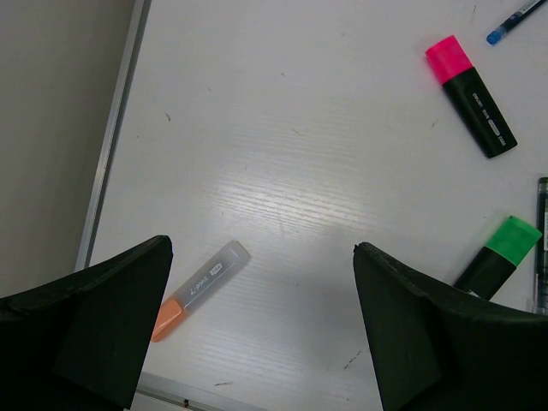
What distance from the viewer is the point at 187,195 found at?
0.32 m

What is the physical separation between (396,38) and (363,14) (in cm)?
3.8

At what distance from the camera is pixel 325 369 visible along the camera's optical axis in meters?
0.28

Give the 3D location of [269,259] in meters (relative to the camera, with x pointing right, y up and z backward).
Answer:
(-0.004, -0.044, -0.298)

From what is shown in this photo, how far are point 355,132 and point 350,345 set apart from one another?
18.2 centimetres

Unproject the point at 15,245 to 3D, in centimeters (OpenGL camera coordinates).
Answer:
(-23.4, -3.3, -30.1)

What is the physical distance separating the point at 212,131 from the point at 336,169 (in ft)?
0.39

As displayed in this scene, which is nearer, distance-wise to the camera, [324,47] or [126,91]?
[324,47]

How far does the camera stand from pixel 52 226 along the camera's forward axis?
0.34 meters

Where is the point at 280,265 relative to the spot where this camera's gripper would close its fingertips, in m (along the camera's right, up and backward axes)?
(0.012, -0.033, -0.146)

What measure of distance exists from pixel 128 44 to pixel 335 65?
217 millimetres

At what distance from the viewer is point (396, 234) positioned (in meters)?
0.28

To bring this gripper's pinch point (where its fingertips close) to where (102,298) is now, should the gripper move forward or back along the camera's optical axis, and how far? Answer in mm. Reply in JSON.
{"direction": "back", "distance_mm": 57}

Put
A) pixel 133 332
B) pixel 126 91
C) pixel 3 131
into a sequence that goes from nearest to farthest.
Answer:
pixel 133 332 → pixel 3 131 → pixel 126 91

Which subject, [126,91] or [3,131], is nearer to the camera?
[3,131]

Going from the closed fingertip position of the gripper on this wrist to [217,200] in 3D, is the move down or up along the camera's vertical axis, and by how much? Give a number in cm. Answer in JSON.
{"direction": "up", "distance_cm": 2.4}

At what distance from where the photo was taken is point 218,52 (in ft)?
1.05

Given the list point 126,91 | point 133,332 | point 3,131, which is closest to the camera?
point 133,332

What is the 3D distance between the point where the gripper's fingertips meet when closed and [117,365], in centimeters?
7.1

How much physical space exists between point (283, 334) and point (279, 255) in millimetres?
68

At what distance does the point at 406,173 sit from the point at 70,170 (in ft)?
1.08

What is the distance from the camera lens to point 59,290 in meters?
0.09

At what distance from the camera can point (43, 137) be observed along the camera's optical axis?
1.011 feet

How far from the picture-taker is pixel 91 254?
13.05 inches

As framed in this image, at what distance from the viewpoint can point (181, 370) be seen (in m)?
0.30

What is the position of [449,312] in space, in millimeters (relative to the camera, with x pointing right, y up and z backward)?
(37, -22, -70)

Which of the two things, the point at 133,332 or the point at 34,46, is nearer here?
the point at 133,332
